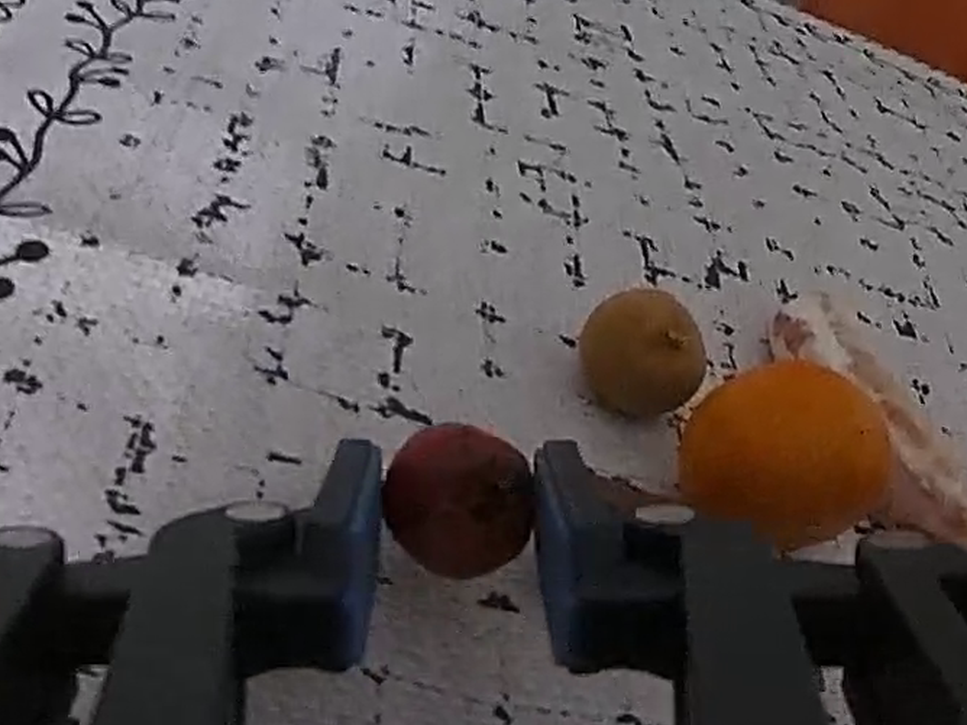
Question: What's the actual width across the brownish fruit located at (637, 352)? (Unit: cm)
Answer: 2.6 centimeters.

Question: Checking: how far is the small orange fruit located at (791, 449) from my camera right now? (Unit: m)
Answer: 0.189 meters.

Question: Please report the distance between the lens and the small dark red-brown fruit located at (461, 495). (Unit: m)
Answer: 0.135 meters.

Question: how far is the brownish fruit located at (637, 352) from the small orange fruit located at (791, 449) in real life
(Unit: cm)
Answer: 4.4 centimeters.

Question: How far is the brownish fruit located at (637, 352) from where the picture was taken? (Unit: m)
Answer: 0.223 meters.

